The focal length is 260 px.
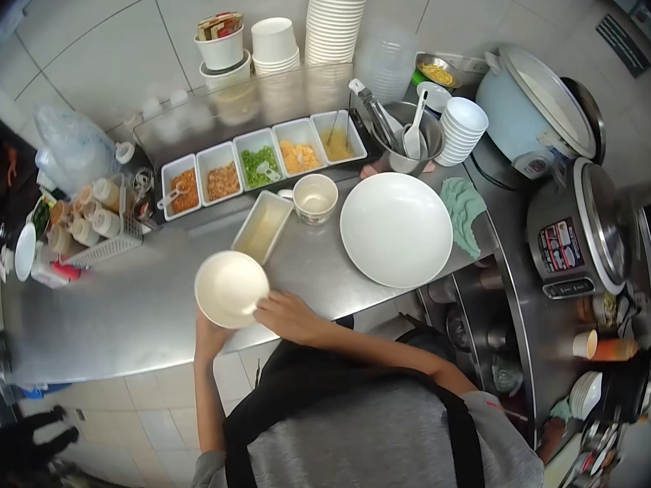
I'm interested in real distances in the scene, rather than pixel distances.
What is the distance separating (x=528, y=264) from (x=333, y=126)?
64.6 centimetres

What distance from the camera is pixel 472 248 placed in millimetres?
567

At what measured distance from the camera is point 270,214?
560mm

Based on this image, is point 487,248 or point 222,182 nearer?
point 222,182

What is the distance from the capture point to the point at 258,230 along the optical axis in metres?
0.552

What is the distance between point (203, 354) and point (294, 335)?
0.178m

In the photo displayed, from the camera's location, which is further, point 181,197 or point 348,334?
point 181,197

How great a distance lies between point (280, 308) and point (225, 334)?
5.02 inches

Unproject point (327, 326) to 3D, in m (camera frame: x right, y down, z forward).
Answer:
(0.003, 0.125, 0.383)

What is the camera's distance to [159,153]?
1.606ft

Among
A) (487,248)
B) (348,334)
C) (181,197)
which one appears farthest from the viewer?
(487,248)

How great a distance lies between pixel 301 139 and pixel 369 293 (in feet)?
1.273

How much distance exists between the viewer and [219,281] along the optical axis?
460mm

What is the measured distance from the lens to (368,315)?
134.6 centimetres

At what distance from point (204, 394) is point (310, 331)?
23.2 centimetres

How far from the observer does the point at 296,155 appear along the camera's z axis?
1.841 feet

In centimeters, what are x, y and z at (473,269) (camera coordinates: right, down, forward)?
(60.9, 10.3, 94.4)

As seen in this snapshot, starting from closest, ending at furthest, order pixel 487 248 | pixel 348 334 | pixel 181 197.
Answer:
pixel 348 334 → pixel 181 197 → pixel 487 248

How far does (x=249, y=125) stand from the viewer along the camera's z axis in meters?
0.597

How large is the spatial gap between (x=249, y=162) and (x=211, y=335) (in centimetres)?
37.9

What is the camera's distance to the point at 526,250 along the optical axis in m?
0.582

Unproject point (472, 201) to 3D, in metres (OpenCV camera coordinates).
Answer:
(0.374, -0.110, 0.583)
